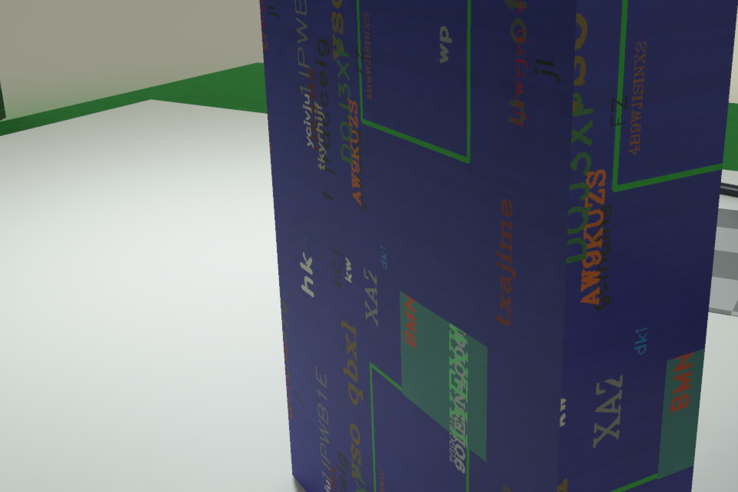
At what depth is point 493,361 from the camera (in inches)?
11.00

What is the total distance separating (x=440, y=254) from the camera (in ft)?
0.967

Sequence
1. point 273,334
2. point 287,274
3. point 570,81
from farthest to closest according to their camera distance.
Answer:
point 273,334, point 287,274, point 570,81

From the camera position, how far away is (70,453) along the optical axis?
0.485m

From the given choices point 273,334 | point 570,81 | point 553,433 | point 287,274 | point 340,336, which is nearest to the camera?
point 570,81

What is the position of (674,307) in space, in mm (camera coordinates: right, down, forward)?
(84, 17, 265)

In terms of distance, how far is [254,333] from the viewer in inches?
24.10

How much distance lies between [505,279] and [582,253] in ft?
0.097

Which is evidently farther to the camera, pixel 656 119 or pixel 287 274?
pixel 287 274

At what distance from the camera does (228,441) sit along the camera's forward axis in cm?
49.0

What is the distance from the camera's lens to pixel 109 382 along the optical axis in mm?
555

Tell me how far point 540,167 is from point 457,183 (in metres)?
0.040

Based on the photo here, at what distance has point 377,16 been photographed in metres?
0.301

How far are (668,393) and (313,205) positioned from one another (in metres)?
0.158

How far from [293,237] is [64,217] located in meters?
0.512

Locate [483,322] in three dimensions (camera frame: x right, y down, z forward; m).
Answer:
(0.033, 0.022, 0.280)

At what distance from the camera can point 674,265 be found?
260 mm

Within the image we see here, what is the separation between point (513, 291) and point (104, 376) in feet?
1.189

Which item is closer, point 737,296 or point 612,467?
point 612,467

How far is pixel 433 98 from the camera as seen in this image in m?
0.282

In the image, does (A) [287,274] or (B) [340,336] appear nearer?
(B) [340,336]

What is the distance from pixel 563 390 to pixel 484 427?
4.5 centimetres

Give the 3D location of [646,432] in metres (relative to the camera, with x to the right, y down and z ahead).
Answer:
(0.079, 0.053, 0.274)
